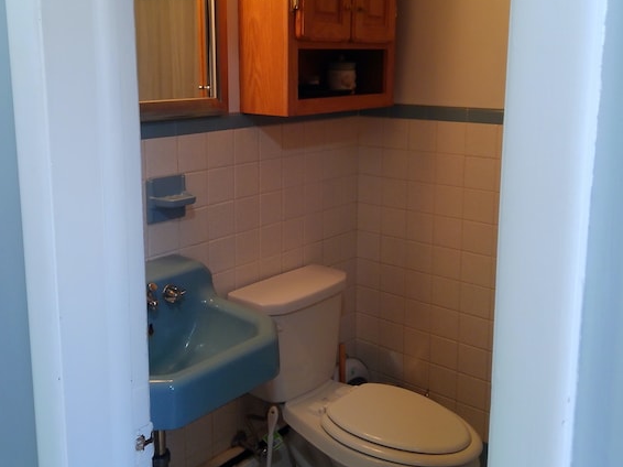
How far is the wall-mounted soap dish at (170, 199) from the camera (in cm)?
177.5
